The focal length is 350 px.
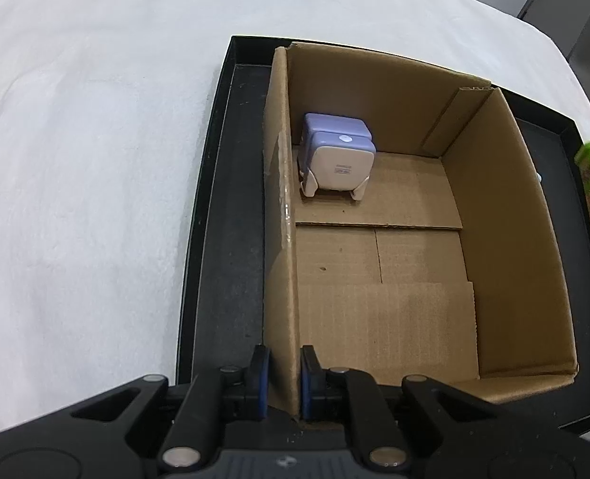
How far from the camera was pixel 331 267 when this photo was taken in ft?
0.797

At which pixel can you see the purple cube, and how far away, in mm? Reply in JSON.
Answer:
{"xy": [336, 157], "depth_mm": 225}

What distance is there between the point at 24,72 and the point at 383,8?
49.4 centimetres

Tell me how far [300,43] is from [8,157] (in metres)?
0.294

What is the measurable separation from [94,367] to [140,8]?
446mm

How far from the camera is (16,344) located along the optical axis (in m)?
0.198

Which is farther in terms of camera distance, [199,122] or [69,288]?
[199,122]

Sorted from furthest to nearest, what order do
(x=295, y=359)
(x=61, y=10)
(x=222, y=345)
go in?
(x=61, y=10), (x=222, y=345), (x=295, y=359)

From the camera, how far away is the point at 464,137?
25.2 cm

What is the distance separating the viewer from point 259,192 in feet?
0.859

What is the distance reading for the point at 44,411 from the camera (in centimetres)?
18.3

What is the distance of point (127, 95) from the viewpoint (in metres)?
0.297

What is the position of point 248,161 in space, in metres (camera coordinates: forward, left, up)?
(0.272, 0.036, 0.062)

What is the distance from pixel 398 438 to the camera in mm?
61

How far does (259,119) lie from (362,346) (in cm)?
20.1

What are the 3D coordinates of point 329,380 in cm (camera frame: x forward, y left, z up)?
(10.0, -1.1, -4.2)

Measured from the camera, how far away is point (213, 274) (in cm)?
23.3

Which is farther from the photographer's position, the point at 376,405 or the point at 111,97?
the point at 111,97
